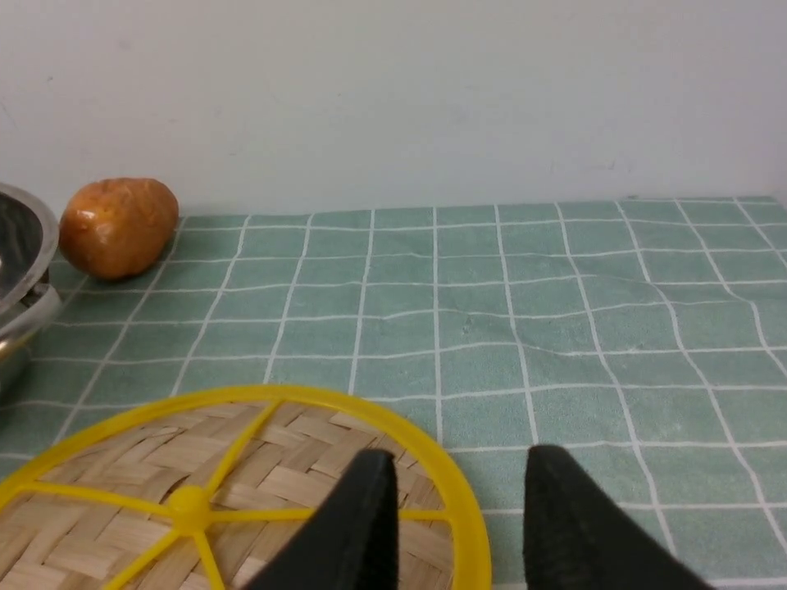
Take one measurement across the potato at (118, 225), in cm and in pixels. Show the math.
Real size ≈ 6.8 cm
Edge pixels: (118, 178), (118, 279)
Size in the image = 279 - 178 = 101 px
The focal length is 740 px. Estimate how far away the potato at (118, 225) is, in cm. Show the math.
Distance = focal length * real size / size in the image = 740 * 6.8 / 101 = 49.8 cm
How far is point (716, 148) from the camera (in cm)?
55.7
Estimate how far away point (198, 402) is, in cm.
37.1
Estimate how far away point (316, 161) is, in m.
0.560
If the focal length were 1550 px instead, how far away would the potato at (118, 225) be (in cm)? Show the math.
Distance = focal length * real size / size in the image = 1550 * 6.8 / 101 = 104.4 cm
